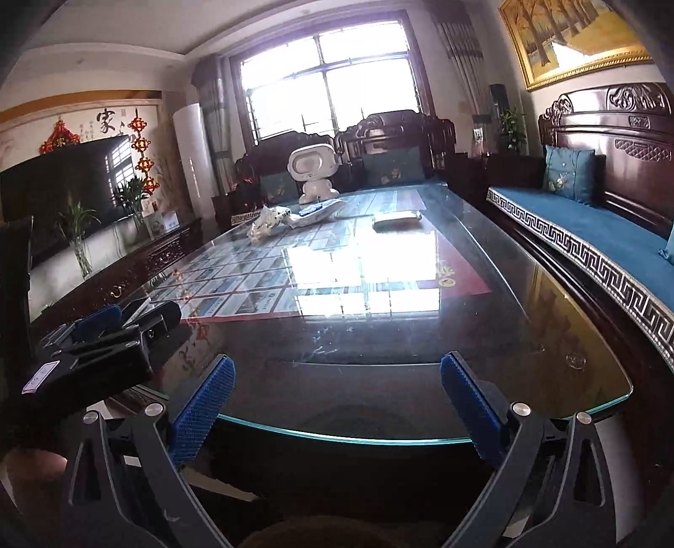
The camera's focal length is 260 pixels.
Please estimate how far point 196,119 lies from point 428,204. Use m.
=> The segment joining point 196,119 and point 428,204 has a length of 2.62 m.
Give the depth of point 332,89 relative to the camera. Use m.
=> Relative to the camera, point 332,89 sits at a depth of 2.07 m.
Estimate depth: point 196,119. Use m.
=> Looking through the camera, point 196,119 is about 2.03 m away.
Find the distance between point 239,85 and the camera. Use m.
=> The depth at point 239,85 is 2.08 m.
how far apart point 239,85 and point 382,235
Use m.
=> The actual distance between point 239,85 and point 382,235 is close to 2.82 m.
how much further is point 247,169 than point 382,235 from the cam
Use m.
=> Along the optical axis, point 247,169 is offset behind point 382,235 by 1.82 m.
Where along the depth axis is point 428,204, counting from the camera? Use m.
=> The distance between the camera and point 428,204 comes out to 0.79 m.
